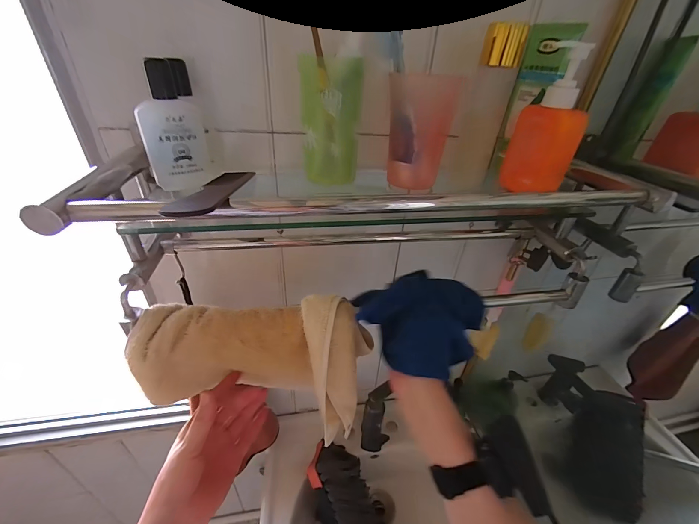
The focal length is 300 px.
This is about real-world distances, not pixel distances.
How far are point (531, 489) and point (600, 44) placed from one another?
0.525 metres

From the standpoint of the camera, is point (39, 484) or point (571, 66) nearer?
point (571, 66)

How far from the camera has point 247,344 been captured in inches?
12.91

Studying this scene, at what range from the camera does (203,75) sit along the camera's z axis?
33.8cm

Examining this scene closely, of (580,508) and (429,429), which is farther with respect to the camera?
(580,508)

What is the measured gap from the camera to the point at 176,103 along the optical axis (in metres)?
0.293

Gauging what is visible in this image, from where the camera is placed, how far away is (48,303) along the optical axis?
98.1cm

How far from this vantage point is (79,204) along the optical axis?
22.3 centimetres

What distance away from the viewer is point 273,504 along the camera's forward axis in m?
0.596

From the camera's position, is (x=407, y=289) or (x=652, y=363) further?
(x=652, y=363)

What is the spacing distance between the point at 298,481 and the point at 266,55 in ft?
2.477

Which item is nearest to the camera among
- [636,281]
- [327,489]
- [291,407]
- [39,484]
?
[636,281]

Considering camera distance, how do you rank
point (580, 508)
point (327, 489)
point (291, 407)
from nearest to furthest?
point (327, 489), point (291, 407), point (580, 508)

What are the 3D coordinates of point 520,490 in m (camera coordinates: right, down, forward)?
(0.143, 0.191, 0.249)

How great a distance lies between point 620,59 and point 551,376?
0.739m

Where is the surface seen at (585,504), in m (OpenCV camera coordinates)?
(0.602, 0.619, 0.758)

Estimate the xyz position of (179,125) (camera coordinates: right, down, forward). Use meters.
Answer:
(-0.172, -0.139, 0.302)

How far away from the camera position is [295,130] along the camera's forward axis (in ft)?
1.270

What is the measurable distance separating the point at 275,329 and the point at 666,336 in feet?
3.242

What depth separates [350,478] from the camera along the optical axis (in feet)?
1.974

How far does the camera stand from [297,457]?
2.146 ft

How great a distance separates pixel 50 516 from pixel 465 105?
1.669 metres

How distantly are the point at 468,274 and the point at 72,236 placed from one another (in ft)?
4.201
